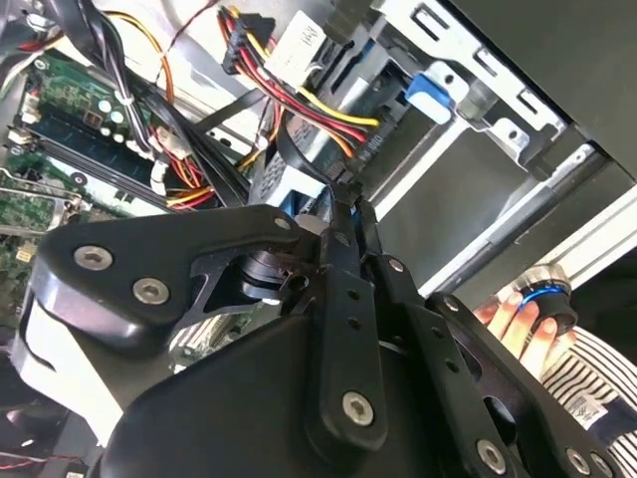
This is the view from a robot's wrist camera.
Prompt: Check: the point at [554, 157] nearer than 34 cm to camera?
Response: yes

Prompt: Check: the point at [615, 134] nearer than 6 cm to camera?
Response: no

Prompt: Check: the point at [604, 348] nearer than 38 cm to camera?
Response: no

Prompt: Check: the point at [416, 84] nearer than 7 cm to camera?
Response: no

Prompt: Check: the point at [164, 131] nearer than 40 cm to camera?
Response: yes

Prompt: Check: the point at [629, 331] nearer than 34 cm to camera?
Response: no

